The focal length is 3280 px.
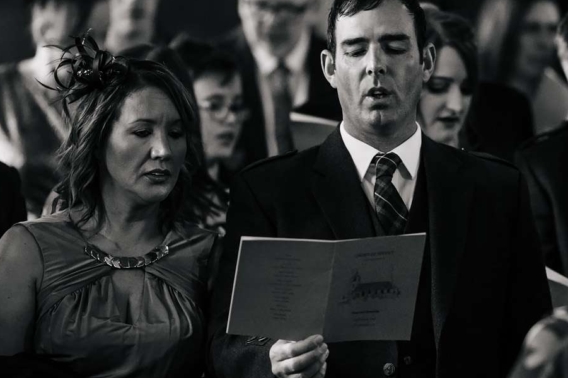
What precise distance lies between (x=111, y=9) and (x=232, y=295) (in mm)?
6074

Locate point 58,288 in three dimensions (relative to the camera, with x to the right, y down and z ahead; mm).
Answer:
(-449, 199, 6540)

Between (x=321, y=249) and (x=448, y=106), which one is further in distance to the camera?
(x=448, y=106)

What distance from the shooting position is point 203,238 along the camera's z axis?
6.83 metres

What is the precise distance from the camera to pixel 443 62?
823 cm

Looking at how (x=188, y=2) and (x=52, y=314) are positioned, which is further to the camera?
(x=188, y=2)

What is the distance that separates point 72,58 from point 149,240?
0.41 m

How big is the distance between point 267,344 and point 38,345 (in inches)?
23.7

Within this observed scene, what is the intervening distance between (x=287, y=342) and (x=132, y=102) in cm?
100

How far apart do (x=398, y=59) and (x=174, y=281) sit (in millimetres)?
654

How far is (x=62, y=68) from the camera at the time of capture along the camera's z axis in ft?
30.1

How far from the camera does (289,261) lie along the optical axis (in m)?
5.74

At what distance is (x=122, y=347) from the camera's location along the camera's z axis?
256 inches

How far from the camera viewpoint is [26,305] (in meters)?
6.52

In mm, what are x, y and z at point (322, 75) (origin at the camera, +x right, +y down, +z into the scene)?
(122, -360, 10438)

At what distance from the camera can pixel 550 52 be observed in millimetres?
10637

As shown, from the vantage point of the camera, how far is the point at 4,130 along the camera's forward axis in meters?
10.0

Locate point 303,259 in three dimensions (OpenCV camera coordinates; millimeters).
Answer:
(34, 124, 5746)

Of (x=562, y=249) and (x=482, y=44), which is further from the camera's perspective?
(x=482, y=44)

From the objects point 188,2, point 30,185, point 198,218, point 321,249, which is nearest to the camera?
point 321,249

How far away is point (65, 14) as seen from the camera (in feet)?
33.6

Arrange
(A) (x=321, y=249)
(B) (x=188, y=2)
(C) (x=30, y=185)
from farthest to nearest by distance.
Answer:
(B) (x=188, y=2) → (C) (x=30, y=185) → (A) (x=321, y=249)

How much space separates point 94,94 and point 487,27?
4174 millimetres
